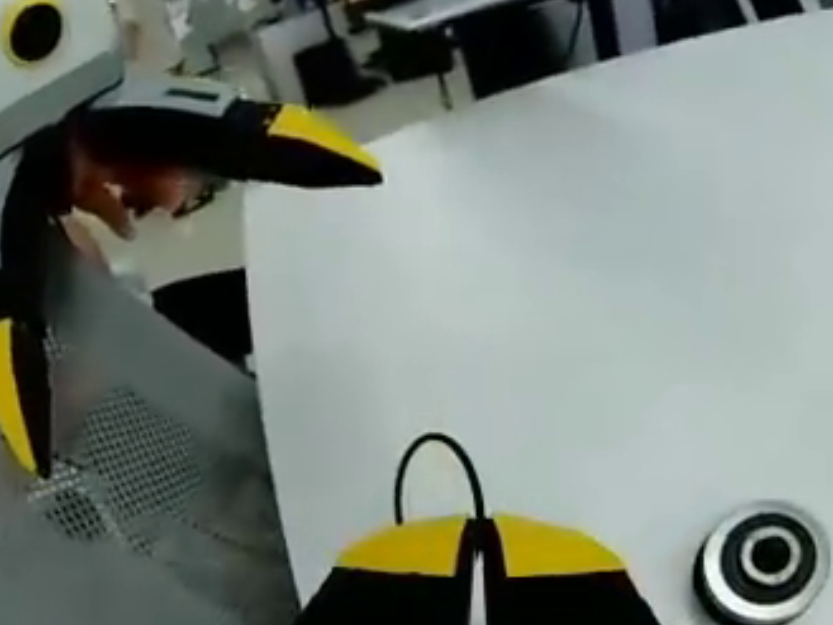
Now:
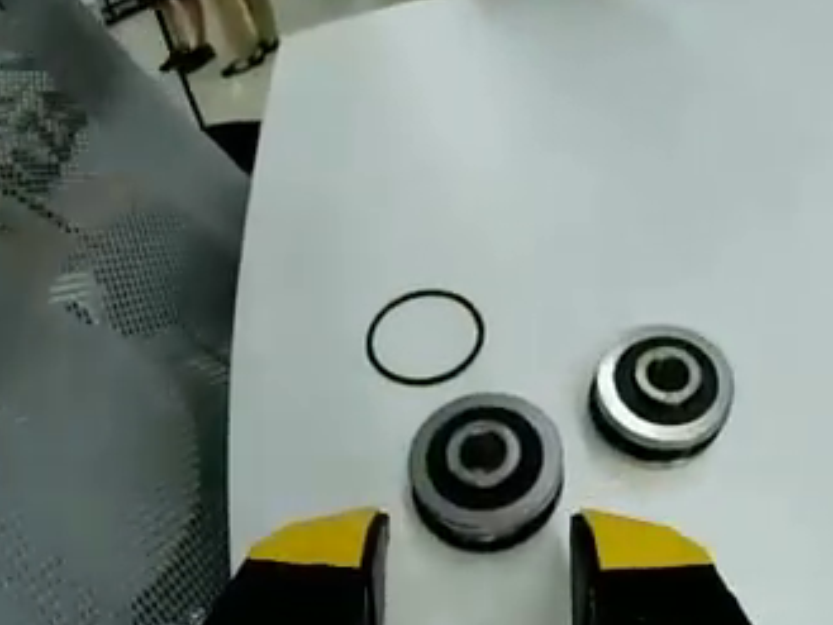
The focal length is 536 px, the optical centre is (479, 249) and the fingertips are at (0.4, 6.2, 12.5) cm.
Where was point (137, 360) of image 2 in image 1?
[170, 581]
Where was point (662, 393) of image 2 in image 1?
[768, 576]
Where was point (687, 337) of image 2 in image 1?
[778, 509]
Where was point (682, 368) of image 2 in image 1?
[783, 545]
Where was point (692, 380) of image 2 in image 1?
[793, 556]
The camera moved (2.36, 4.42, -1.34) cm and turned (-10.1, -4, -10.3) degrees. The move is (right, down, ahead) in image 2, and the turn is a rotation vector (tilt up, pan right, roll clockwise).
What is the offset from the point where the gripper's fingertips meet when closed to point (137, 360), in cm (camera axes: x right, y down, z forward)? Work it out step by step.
Match in image 1: (170, 581)
Lens distortion: too large to triangulate
Depth by eye ≈ 17.8 cm
Right of the camera ≈ -13.5 cm
Down from the camera ≈ 4.4 cm
Offset = (right, down, depth) - fingertips = (-13.5, 4.4, 17.8) - (0.4, 6.2, 12.5) = (-13.9, -1.8, 5.3) cm
Would closing now pinch that exact spot? no
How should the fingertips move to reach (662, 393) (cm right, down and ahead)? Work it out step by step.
Match in image 1: (768, 576)
Lens distortion: too large to triangulate
Depth by eye ≈ 13.9 cm
Right of the camera ≈ 5.1 cm
Down from the camera ≈ 4.0 cm
Offset = (right, down, depth) - fingertips = (5.1, 4.0, 13.9) - (0.4, 6.2, 12.5) = (4.7, -2.2, 1.4) cm
Would closing now pinch that exact spot? no
